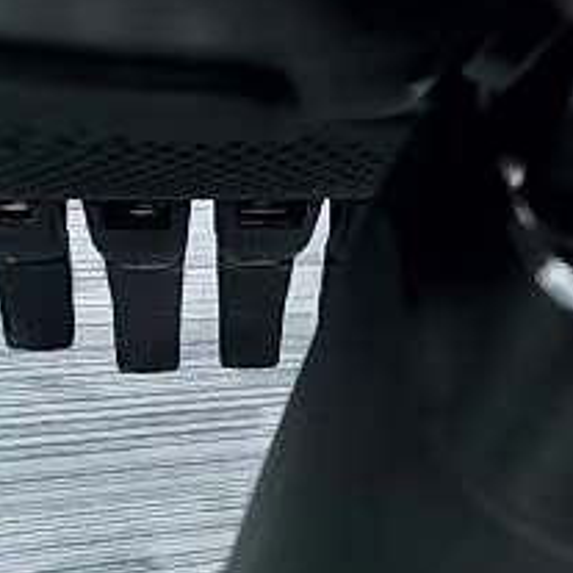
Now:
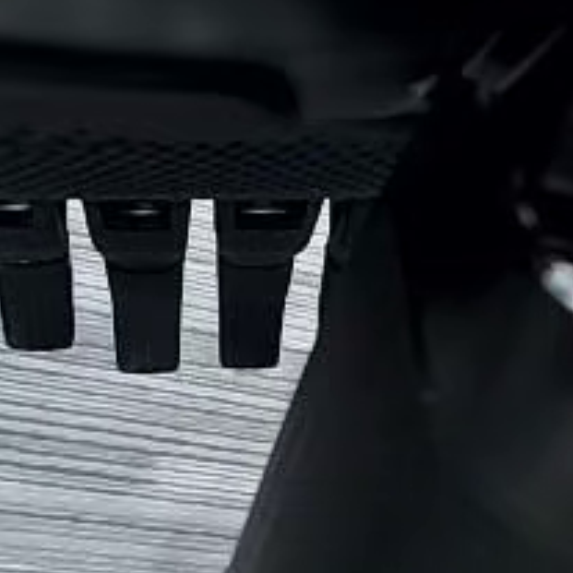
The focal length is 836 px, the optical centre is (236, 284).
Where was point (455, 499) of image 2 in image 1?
on the gripper
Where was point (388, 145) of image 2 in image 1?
on the gripper
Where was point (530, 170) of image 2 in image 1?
on the gripper
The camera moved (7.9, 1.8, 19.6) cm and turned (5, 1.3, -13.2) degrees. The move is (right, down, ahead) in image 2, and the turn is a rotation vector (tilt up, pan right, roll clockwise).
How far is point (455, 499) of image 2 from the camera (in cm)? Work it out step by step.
Match in image 1: it moves with the camera, so can't triangulate
Estimated depth: about 7.0 cm
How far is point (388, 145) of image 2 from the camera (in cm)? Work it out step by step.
Match in image 1: it moves with the camera, so can't triangulate
Estimated depth: about 8.1 cm
